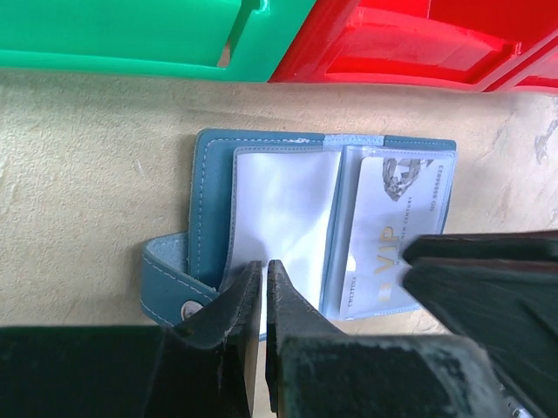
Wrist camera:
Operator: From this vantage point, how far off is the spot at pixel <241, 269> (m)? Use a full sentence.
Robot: The camera sees the spot at pixel <241, 269> at a depth of 0.146 meters.
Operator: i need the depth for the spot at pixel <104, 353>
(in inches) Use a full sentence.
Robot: In this image, the depth of the spot at pixel <104, 353> is roughly 1.2 inches.
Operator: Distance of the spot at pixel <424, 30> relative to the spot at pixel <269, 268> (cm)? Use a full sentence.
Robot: A straight line from the spot at pixel <269, 268> to the spot at pixel <424, 30> would be 9.8 centimeters long.
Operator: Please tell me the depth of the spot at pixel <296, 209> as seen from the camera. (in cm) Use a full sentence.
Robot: Along the camera's viewing axis, the spot at pixel <296, 209> is 15.6 centimeters out.
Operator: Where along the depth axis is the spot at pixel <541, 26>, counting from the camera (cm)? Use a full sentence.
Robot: From the lens, the spot at pixel <541, 26> is about 13.3 centimeters away.
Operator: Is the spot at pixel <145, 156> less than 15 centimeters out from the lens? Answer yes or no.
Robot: Yes
